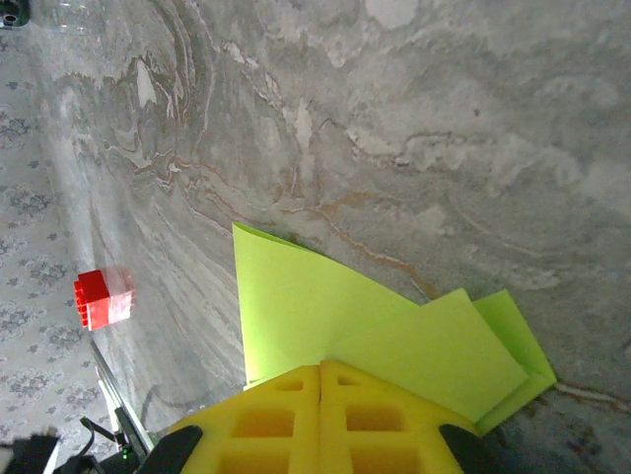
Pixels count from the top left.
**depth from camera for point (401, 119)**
About 6.3 centimetres.

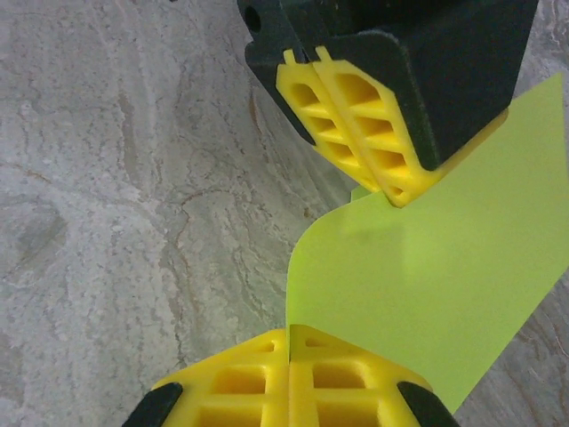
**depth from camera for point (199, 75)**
About 16.7 centimetres.

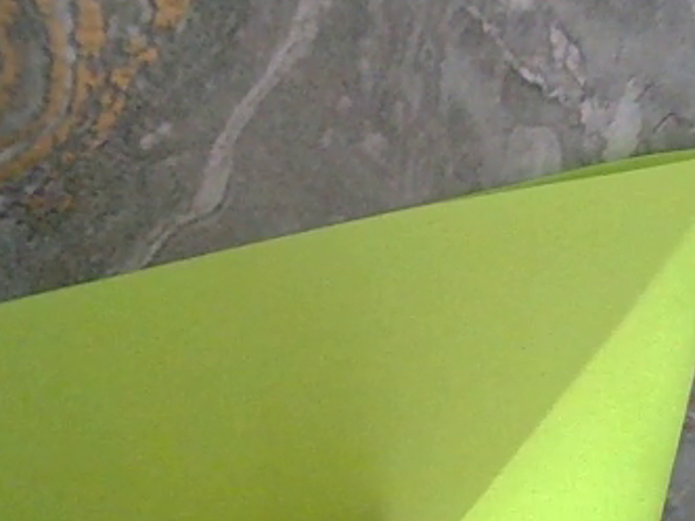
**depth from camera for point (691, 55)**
About 9.2 centimetres.

